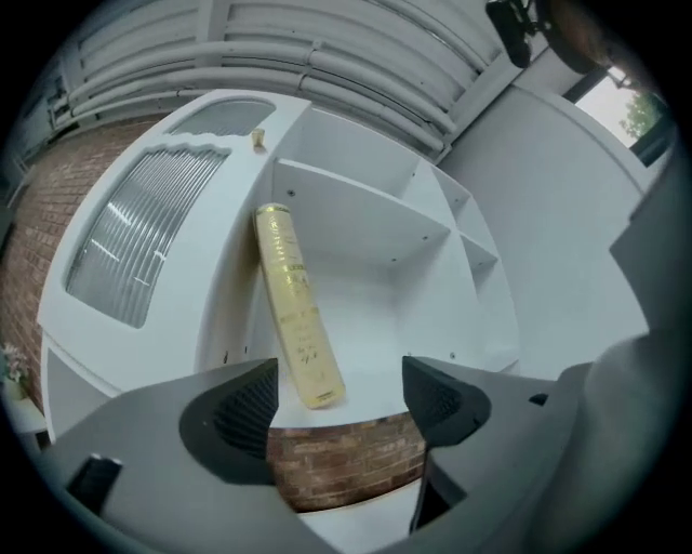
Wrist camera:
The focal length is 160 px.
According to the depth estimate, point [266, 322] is 34.3 centimetres from the camera.
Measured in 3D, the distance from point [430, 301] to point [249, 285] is 38.8 centimetres.
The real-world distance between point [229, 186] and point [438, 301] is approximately 43.3 centimetres.
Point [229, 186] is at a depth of 14.9 centimetres.
